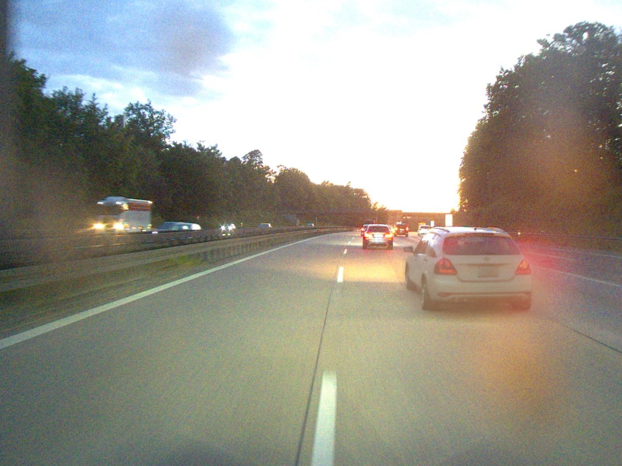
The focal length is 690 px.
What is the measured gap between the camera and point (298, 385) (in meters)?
6.54

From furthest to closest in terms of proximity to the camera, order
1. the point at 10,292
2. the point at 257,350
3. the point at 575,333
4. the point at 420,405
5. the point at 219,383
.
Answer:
the point at 10,292, the point at 575,333, the point at 257,350, the point at 219,383, the point at 420,405

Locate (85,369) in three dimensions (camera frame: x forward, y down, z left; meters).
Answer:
(7.18, 1.32, 2.29)

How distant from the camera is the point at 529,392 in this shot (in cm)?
619

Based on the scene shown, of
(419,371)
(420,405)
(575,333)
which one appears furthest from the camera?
(575,333)

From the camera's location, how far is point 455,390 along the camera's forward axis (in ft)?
20.7

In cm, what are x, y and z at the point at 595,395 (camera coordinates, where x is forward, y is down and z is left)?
(611, 138, -254)

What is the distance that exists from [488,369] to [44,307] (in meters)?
8.04

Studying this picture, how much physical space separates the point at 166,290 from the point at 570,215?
64493 millimetres

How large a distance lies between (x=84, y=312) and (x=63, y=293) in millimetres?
2139

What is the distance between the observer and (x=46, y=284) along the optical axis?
12.6 meters

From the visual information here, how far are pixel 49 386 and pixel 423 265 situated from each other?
7.53 metres

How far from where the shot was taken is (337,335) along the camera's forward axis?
9350 mm

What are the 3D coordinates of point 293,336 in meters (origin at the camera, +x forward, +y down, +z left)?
(9.35, 1.33, 0.23)

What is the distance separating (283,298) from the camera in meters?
14.0

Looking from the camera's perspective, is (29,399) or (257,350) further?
(257,350)

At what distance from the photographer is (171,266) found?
22.0m

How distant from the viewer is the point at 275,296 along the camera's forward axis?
1448 cm

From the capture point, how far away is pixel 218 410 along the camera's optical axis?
223 inches

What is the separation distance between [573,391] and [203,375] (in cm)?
351

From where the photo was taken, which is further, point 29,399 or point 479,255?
point 479,255

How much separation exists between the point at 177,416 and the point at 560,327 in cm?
658

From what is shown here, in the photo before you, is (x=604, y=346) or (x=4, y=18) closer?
(x=604, y=346)
